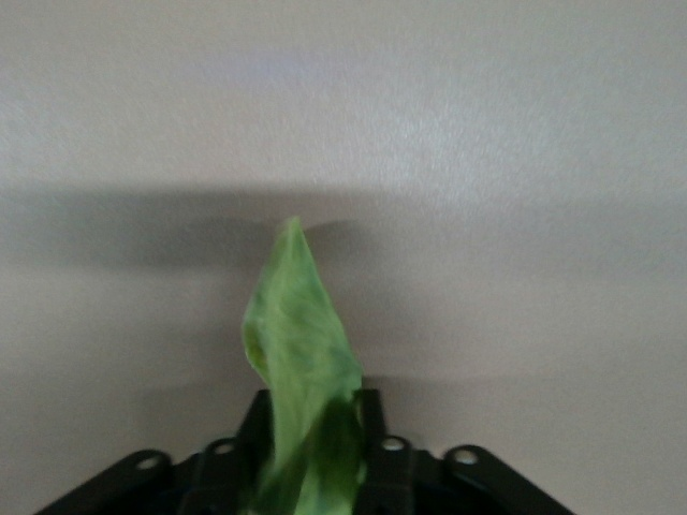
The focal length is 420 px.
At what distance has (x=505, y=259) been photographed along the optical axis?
15.5 cm

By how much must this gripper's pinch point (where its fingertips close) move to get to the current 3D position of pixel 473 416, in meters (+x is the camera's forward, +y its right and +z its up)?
(0.000, 0.061, -0.003)

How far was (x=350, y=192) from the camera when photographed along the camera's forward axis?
14.9cm

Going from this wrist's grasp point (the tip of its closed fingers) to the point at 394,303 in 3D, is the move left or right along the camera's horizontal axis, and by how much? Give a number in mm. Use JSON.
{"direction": "right", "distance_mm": 29}

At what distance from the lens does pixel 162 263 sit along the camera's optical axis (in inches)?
5.98

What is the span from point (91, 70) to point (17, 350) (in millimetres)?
107

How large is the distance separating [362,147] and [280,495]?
0.113 m

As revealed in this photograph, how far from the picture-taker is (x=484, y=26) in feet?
0.466

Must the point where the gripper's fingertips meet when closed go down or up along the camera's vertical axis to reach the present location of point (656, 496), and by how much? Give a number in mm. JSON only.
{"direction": "down", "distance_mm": 39}

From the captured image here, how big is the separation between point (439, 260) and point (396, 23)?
84 mm

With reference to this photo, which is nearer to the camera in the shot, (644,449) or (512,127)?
(512,127)

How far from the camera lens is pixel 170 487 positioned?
0.350ft

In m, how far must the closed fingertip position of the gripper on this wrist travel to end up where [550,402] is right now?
0.092

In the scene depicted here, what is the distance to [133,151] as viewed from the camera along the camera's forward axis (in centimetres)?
14.6

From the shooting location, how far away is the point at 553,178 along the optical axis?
0.151m

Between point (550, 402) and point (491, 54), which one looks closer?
point (491, 54)

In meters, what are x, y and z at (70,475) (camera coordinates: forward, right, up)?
(0.164, -0.110, -0.086)

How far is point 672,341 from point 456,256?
0.094m

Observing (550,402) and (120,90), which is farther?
(550,402)

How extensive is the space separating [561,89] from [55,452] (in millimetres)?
236

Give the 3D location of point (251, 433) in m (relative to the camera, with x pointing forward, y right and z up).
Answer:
(0.127, -0.029, -0.054)

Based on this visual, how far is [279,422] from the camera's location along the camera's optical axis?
0.119 metres

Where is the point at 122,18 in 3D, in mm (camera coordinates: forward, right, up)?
(139, -75, 81)

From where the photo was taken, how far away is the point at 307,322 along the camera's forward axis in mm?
133

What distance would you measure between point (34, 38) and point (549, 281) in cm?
20.1
